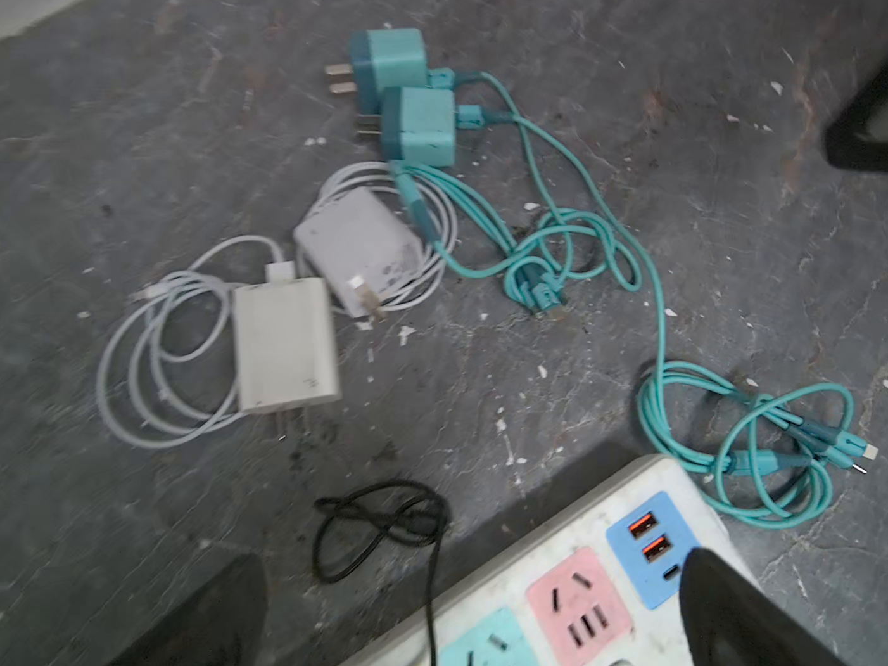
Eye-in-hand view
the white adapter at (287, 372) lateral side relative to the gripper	left
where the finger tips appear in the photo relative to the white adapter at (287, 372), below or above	below
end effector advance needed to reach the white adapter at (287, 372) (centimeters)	12
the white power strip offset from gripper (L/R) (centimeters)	4 right
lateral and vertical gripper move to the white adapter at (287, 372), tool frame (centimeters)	9 left, 2 down
